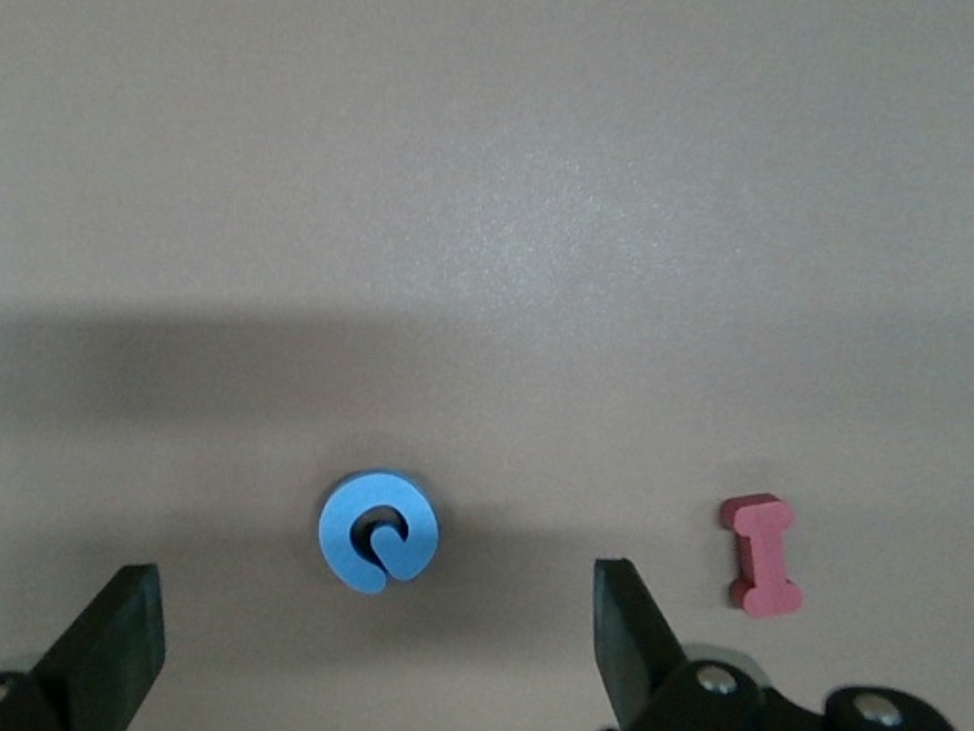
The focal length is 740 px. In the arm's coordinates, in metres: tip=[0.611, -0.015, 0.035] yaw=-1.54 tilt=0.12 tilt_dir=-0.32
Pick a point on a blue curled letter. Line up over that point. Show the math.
Blue curled letter: at (380, 532)
Going straight down, the gripper lands at: (380, 529)
Offset right in the image: about 0.000 m
Offset up in the image: about 0.000 m
Image right, in the arm's axes = (cos(yaw), sin(yaw)) = (cos(-1.54), sin(-1.54)) = (0.031, -1.000)
Image up, in the arm's axes = (-sin(yaw), cos(yaw)) = (1.000, 0.031)
Move = offset right * image right + offset up * image up = 0.000 * (0.031, -1.000) + 0.000 * (1.000, 0.031) = (0.000, 0.000) m
New position = tip + move = (0.611, -0.015) + (0.000, 0.000) = (0.611, -0.015) m
Length of the move = sqrt(0.000^2 + 0.000^2) = 0.000 m
Lined up before the move (within 0.02 m)? 0.000 < 0.02, so yes
